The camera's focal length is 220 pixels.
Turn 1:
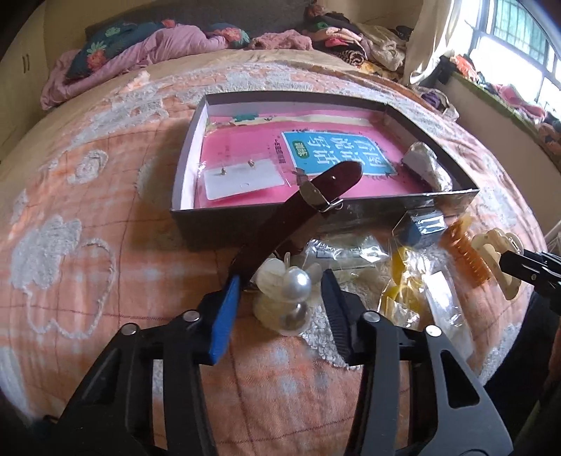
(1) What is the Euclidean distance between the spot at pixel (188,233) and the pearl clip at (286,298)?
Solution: 7.4 centimeters
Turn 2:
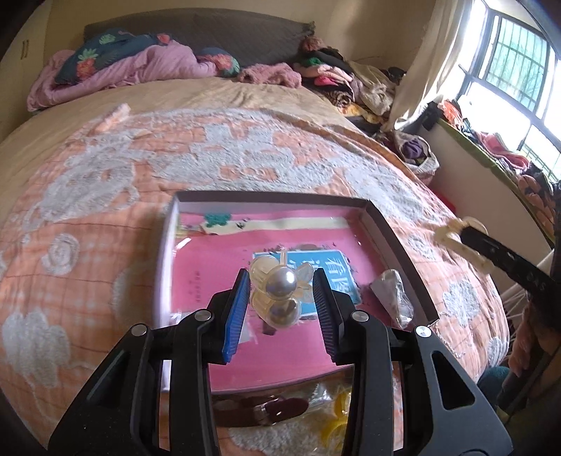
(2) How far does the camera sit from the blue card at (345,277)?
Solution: 25.7 centimeters
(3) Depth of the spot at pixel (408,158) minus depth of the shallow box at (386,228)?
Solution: 96.6 centimeters
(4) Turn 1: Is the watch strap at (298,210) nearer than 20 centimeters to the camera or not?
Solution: Yes
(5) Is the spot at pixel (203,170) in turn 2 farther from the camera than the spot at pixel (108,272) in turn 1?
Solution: Yes
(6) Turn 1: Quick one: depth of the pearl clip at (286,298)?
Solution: 9.9 centimeters
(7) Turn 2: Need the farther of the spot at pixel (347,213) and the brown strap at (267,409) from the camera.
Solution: The spot at pixel (347,213)
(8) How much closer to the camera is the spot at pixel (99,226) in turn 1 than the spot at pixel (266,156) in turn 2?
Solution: 28.8 centimeters
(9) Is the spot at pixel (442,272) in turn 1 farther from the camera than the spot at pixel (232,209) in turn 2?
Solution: No
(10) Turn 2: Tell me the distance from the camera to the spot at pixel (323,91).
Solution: 134.4 centimeters
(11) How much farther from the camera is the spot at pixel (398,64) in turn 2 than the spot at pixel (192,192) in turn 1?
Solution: 127.7 centimeters
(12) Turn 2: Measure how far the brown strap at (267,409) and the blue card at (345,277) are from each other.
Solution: 19.1 centimeters
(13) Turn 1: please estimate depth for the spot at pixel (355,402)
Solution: 9.0 centimeters
